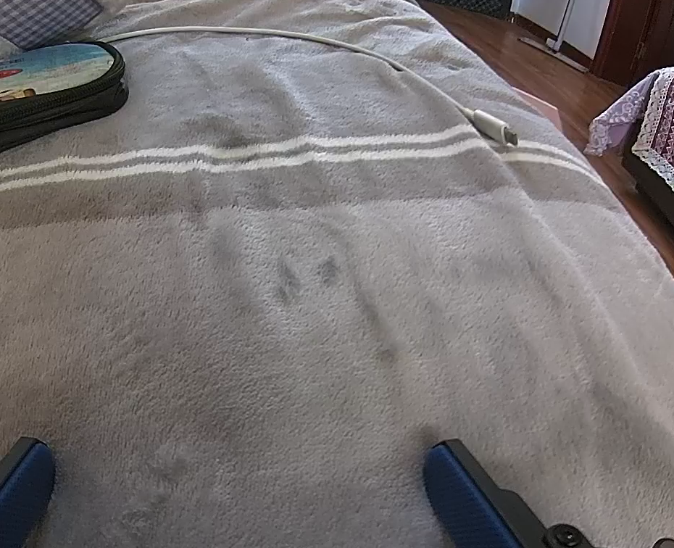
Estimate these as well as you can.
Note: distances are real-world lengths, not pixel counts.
The straight-line distance between pixel (375, 268) and pixel (35, 417) is 151 mm.
Pixel (375, 268) has a depth from the camera of 198 mm.
Measured from the camera, the farther of pixel (50, 459) and pixel (292, 169) is pixel (292, 169).
In this photo, of pixel (35, 417) and pixel (462, 0), the one closer to the camera is pixel (35, 417).
In camera coordinates, pixel (375, 450) has a depth of 143 mm.
The estimated depth of pixel (369, 140) from the camera is 271 mm.
